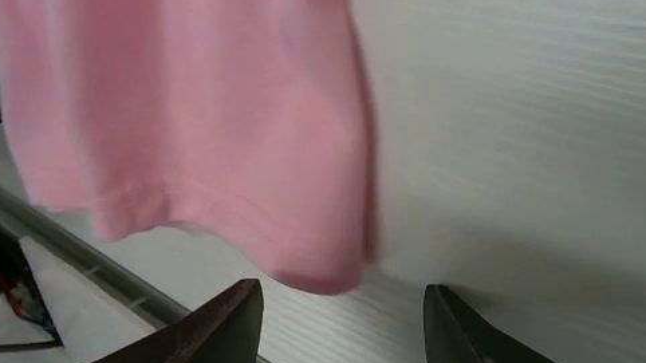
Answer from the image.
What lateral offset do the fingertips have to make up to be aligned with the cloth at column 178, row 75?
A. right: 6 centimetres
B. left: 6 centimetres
B
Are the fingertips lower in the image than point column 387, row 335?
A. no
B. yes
A
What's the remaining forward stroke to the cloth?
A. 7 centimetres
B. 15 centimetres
A
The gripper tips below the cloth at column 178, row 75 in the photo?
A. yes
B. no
A
